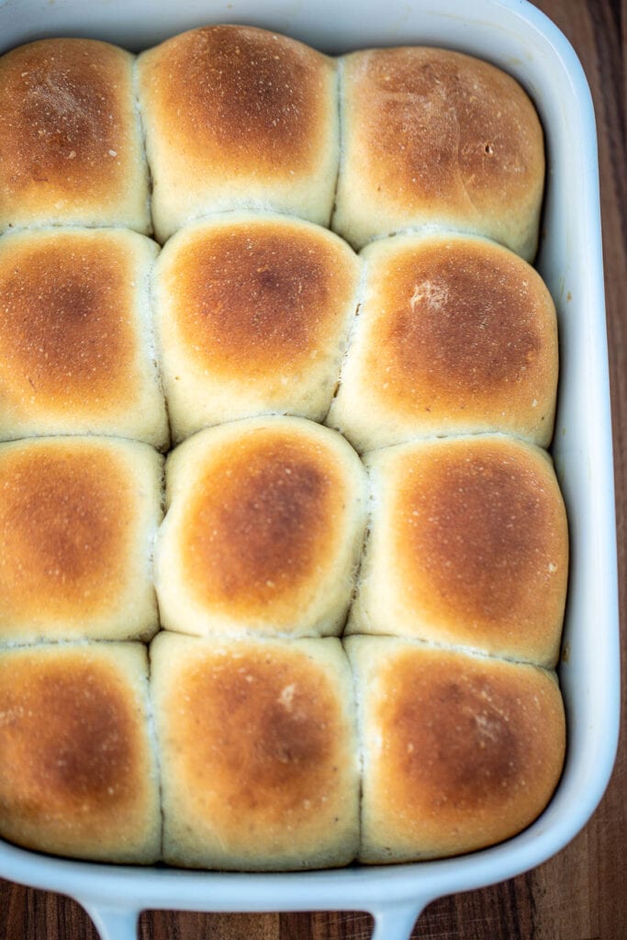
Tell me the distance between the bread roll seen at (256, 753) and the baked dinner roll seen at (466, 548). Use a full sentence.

In the real scene, the bread roll seen at (256, 753) and the baked dinner roll seen at (466, 548) are separated by 96mm, point to point.

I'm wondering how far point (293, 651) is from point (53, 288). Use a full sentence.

The straight-line distance between point (53, 288) and point (293, 651) is 151mm.

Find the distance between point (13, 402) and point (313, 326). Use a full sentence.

The segment joining point (13, 402) and point (313, 326) has a length of 107mm.

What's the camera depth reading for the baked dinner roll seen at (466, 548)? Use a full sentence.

The baked dinner roll seen at (466, 548) sits 440mm from the camera.

